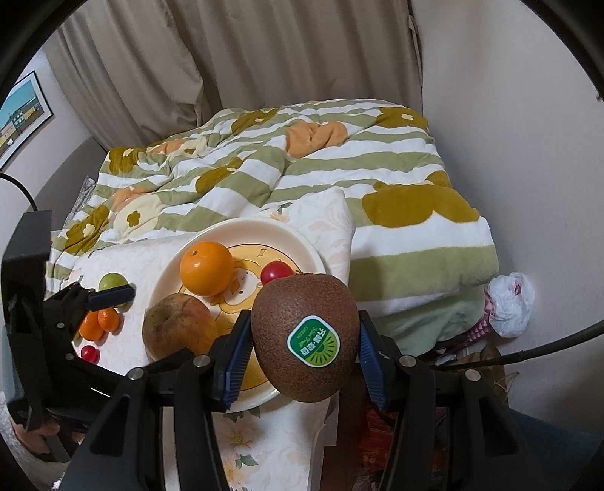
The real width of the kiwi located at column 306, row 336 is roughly 2 in.
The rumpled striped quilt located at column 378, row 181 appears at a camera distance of 20 in.
